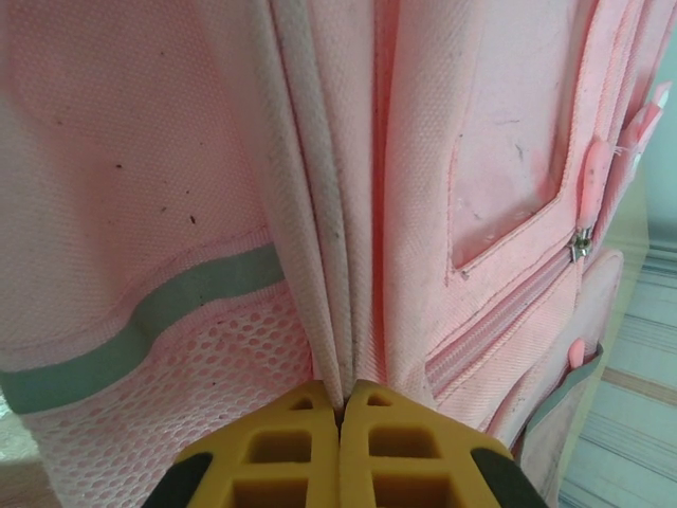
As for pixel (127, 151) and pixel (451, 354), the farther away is pixel (451, 354).
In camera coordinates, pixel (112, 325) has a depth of 82 millimeters.
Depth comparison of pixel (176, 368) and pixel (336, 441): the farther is pixel (176, 368).
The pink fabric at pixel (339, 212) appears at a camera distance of 76 millimeters.
